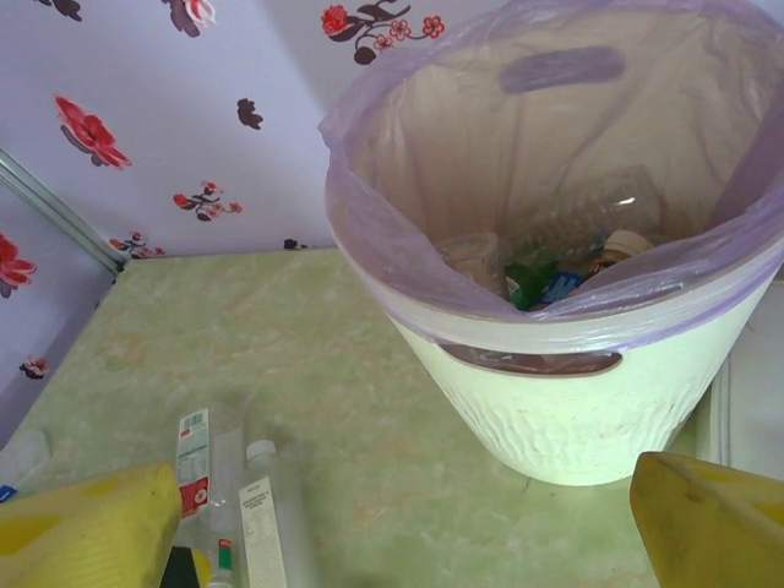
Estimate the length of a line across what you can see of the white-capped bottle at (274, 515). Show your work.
Actual span ≈ 5.7 cm
Endpoints: (241, 520), (303, 511)
Span in pixels = √((303 - 241)² + (520 - 511)²) = 63 px
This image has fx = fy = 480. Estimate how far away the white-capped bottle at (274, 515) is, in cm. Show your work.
Depth = focal length × actual span / span in pixels = 480 × 5.7 / 63 = 43.4 cm
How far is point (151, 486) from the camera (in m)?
0.085
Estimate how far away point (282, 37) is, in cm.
49.3
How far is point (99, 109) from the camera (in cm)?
62.5
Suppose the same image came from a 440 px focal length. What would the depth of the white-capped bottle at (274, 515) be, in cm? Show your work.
Depth = focal length × actual span / span in pixels = 440 × 5.7 / 63 = 39.8 cm
